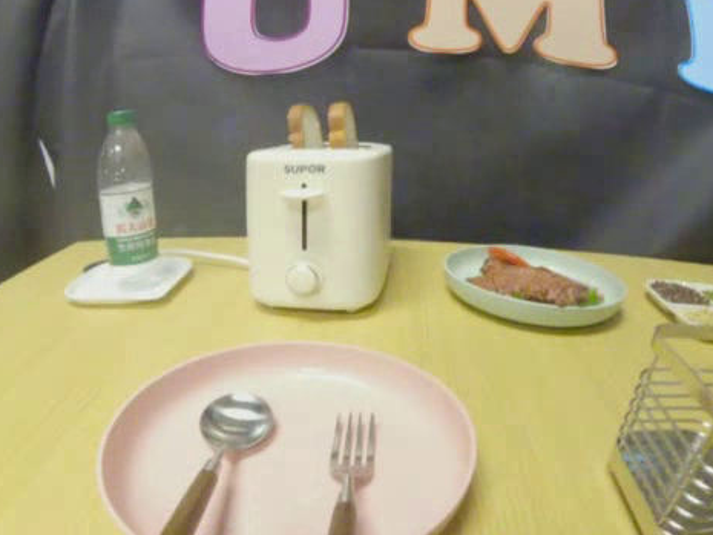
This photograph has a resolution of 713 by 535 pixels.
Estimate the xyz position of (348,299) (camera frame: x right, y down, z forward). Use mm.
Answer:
(-7, 33, 459)

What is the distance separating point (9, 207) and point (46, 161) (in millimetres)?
126

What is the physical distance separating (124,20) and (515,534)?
1.045m

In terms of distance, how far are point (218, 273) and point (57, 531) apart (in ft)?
1.395

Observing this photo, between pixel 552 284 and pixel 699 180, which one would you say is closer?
pixel 552 284

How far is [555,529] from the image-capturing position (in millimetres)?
207

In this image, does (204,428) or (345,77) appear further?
(345,77)

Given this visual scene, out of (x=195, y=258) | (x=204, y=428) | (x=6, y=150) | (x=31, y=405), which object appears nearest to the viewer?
(x=204, y=428)

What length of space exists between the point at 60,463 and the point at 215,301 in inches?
10.95

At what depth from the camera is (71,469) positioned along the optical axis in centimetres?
24.4

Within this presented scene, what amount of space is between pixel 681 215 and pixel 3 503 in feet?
3.319

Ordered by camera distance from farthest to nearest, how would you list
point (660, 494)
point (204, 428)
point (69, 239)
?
point (69, 239) > point (204, 428) > point (660, 494)

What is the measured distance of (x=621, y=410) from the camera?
31.9 centimetres

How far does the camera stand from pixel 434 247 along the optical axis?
71.6cm

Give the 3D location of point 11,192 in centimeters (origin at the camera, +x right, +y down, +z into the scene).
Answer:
(-63.4, -19.6, 76.5)

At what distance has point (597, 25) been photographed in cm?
69.8

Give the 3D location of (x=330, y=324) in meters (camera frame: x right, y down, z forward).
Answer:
(-0.024, 0.059, 0.459)

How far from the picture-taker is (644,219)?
79.2 cm

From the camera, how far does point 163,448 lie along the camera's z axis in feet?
0.852

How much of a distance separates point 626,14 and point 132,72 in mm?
871

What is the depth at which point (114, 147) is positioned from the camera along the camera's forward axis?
1.588ft

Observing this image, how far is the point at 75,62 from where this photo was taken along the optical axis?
790 mm

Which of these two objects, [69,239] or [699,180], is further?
[69,239]
